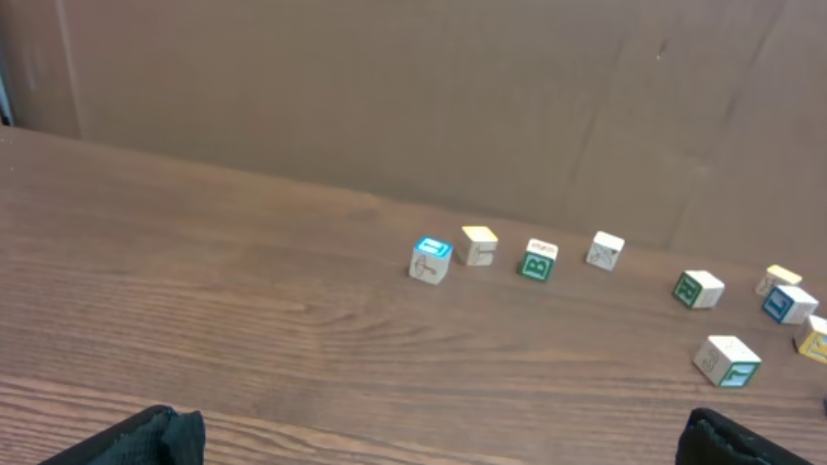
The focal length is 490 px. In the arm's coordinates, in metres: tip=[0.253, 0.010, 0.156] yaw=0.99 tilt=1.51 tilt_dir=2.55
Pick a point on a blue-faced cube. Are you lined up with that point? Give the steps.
Blue-faced cube: at (726, 360)
Spot straight below the gripper: below the picture
Gap right in the picture ≈ 0.278 m
Gap up in the picture ≈ 0.236 m
Picture right, in the arm's axes = (cos(yaw), sin(yaw)) = (cos(0.99), sin(0.99)) = (0.549, 0.836)
Picture up, in the arm's axes = (-sin(yaw), cos(yaw)) = (-0.836, 0.549)
Move = gap right * picture right + gap up * picture up = 0.278 * (0.549, 0.836) + 0.236 * (-0.836, 0.549) = (-0.045, 0.362) m
Goal = tip + move = (0.253, 0.010) + (-0.045, 0.362) = (0.208, 0.372) m
Distance to move = sqrt((-0.045)^2 + 0.362^2) = 0.365 m
Lined up (within 0.02 m)? 0.365 >= 0.02, so no
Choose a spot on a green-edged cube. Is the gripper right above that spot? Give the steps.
Green-edged cube: at (542, 251)
Spot straight below the gripper: below the picture
Gap right in the picture ≈ 0.150 m
Gap up in the picture ≈ 0.370 m
Picture right, in the arm's axes = (cos(yaw), sin(yaw)) = (cos(0.99), sin(0.99)) = (0.549, 0.836)
Picture up, in the arm's axes = (-sin(yaw), cos(yaw)) = (-0.836, 0.549)
Move = gap right * picture right + gap up * picture up = 0.150 * (0.549, 0.836) + 0.370 * (-0.836, 0.549) = (-0.227, 0.329) m
Goal = tip + move = (0.253, 0.010) + (-0.227, 0.329) = (0.026, 0.339) m
Distance to move = sqrt((-0.227)^2 + 0.329^2) = 0.400 m
Lined up (within 0.02 m)? 0.400 >= 0.02, so no
